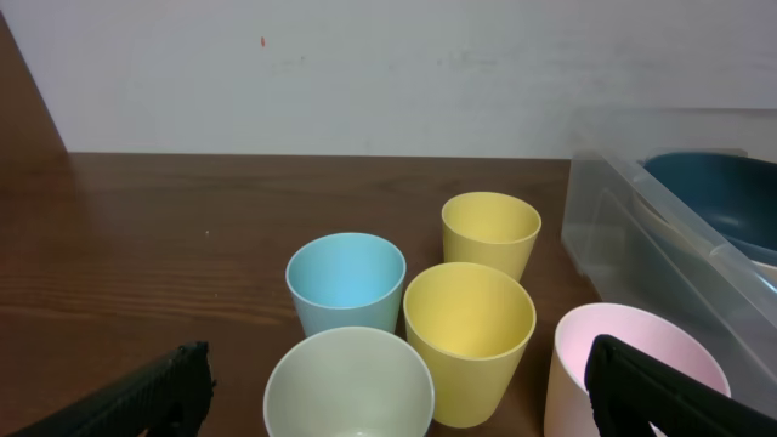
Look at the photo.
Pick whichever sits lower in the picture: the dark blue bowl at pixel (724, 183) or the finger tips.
the finger tips

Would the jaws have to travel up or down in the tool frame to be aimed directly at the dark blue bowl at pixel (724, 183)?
down

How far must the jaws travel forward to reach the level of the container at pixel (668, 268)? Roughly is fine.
about 13 centimeters

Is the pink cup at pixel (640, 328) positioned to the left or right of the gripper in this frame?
right

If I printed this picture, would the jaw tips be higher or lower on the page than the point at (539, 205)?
lower

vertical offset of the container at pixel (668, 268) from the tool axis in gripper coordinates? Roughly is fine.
down by 6 centimeters

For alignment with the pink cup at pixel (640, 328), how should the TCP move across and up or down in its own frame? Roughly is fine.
right by 14 centimeters / down by 8 centimeters

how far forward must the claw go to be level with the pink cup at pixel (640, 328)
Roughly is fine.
about 10 centimeters

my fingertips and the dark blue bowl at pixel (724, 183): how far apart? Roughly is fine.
about 43 centimeters

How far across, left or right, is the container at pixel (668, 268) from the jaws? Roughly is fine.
right by 17 centimeters

